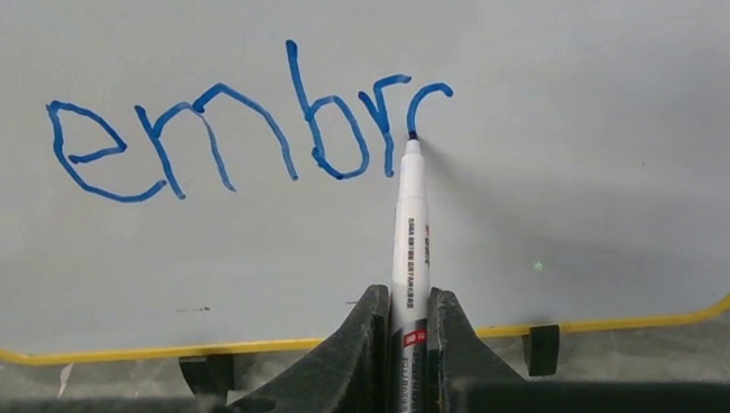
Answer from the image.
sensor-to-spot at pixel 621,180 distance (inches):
7.7
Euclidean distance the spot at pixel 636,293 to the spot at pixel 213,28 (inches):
7.6
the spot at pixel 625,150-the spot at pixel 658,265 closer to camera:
spot at pixel 625,150
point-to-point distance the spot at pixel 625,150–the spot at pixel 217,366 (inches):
7.9
